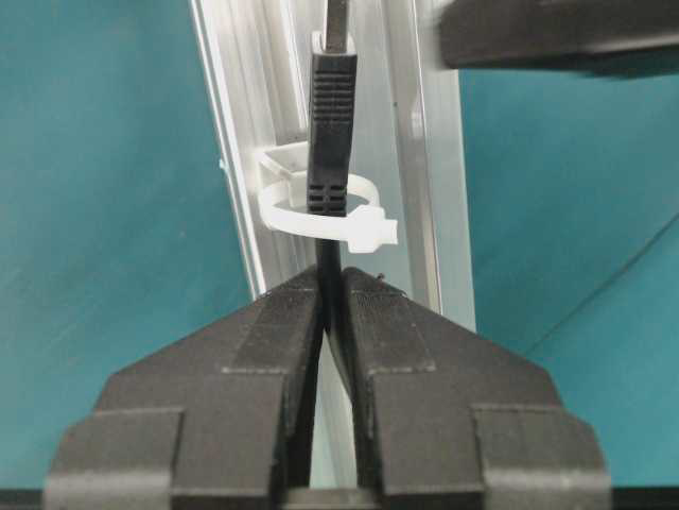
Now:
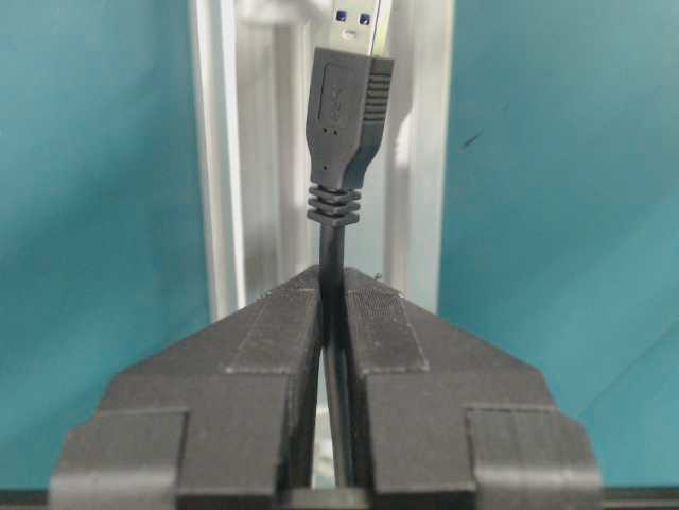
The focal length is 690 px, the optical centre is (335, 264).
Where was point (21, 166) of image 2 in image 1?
out of view
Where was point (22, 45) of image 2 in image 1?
out of view
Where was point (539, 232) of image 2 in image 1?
out of view
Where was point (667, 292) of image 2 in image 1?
out of view
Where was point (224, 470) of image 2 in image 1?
on the gripper
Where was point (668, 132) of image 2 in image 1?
out of view
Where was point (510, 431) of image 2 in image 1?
on the gripper
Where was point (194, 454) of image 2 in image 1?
on the gripper
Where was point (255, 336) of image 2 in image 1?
on the gripper
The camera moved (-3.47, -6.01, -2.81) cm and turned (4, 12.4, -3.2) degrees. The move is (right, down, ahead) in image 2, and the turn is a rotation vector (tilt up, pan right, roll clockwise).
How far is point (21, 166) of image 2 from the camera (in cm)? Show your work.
Match in image 1: out of view, so can't triangulate
Estimated depth ≈ 16.4 cm
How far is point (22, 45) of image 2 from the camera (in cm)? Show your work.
Match in image 1: out of view, so can't triangulate
Estimated depth ≈ 15.6 cm
